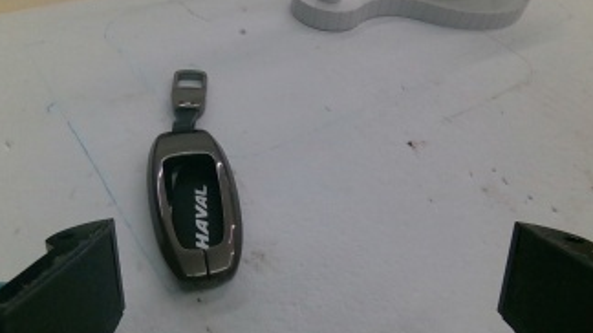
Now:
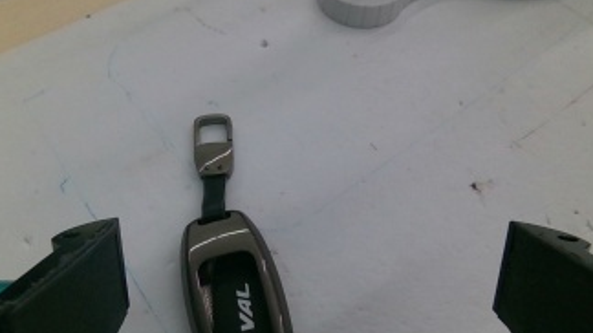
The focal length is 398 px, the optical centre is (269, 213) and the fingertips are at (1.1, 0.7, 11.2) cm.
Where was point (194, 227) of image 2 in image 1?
[164, 139]
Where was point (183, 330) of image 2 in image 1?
[143, 220]
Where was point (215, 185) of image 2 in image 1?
[186, 115]
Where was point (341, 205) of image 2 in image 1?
[296, 145]
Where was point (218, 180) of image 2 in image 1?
[190, 112]
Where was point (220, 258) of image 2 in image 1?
[184, 166]
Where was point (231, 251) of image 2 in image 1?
[194, 157]
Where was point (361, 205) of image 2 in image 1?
[313, 147]
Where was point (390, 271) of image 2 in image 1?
[334, 195]
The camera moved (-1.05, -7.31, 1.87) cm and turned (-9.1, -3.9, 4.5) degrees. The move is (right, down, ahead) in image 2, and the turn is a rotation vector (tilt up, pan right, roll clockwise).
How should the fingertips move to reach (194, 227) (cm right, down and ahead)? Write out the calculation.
Match in image 1: (164, 139)
Lens distortion: small
Without the rotation = (164, 139) rotated by (9.1, 3.9, -4.5) degrees = (181, 81)
Disparity in y = 81 − 227 = -146 px
Pixels from centre = 81 − 213 = -132 px
Depth = (focal length × move down − pixels from centre × move ahead) ÷ disparity = (398 × (-7.31) − (-132) × 1.87) ÷ (-146) = (-2909.38 − (-246.84)) ÷ (-146) = -2662.54 ÷ (-146) = 18.2 cm
Right of the camera = (x − centre x) × depth ÷ focal length = (194 − 269) × 18.2 ÷ 398 = -3.4 cm
Down from the camera = (y − centre y) × depth ÷ focal length = (227 − 213) × 18.2 ÷ 398 = 0.6 cm
From the fingertips = (right, down, depth) − fingertips = (-3.4, 0.6, 18.2) − (1.1, 0.7, 11.2) = (-4.5, -0.1, 7.0) cm
Would the fingertips close on that exact spot? no
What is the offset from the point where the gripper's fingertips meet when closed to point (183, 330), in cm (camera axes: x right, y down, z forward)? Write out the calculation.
Match in image 1: (143, 220)
Lens distortion: small
Without the rotation = (143, 220) rotated by (9.1, 3.9, -4.5) degrees = (170, 166)
Disparity in y = 166 − 330 = -164 px
Pixels from centre = 166 − 213 = -47 px
Depth = (focal length × move down − pixels from centre × move ahead) ÷ disparity = (398 × (-7.31) − (-47) × 1.87) ÷ (-164) = (-2909.38 − (-87.89)) ÷ (-164) = -2821.49 ÷ (-164) = 17.2 cm
Right of the camera = (x − centre x) × depth ÷ focal length = (183 − 269) × 17.2 ÷ 398 = -3.7 cm
Down from the camera = (y − centre y) × depth ÷ focal length = (330 − 213) × 17.2 ÷ 398 = 5.1 cm
From the fingertips = (right, down, depth) − fingertips = (-3.7, 5.1, 17.2) − (1.1, 0.7, 11.2) = (-4.8, 4.4, 6.0) cm
Would the fingertips close on that exact spot? no
